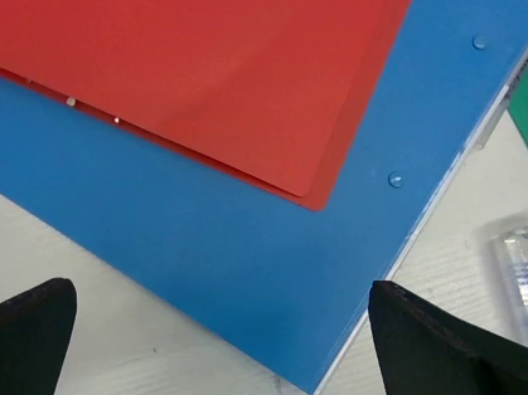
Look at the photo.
Should the hand be moved left or right to match up with the blue folder at x=275, y=274?
(A) left (B) right
-> B
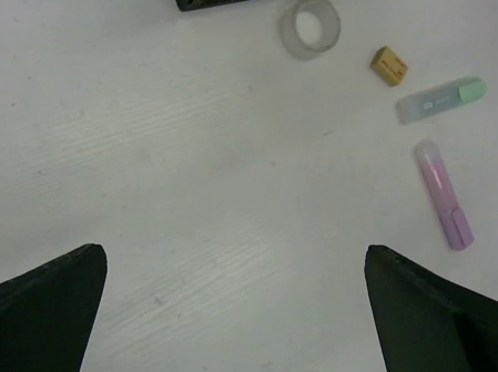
Should the hand be moved left or right to match up with the small tan block at x=387, y=64?
(A) right (B) left
-> A
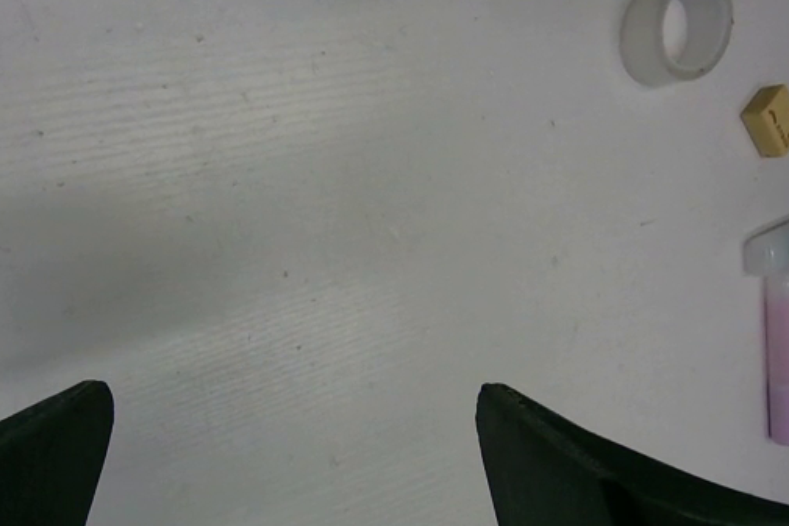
Should the hand be moved left or right to match up with the small tan block at x=772, y=117?
(A) right (B) left
-> A
